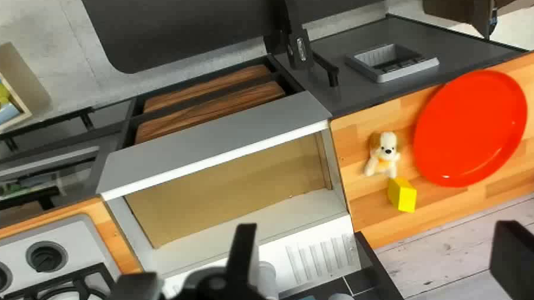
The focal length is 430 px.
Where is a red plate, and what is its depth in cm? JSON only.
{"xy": [468, 128], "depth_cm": 64.3}
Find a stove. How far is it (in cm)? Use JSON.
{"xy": [78, 238], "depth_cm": 57.3}
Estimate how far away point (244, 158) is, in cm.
68.8
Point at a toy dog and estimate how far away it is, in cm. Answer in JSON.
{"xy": [383, 155], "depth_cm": 61.3}
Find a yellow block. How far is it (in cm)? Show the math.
Pixel: (402, 194)
Endpoints: (402, 178), (402, 211)
Apparent span = 211 - 178 = 33 px
Physical span ~ 5.1 cm
Distance from the camera = focal length * physical span / apparent span = 430 * 5.1 / 33 = 66.5 cm
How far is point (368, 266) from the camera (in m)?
0.688
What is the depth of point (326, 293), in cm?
72.0
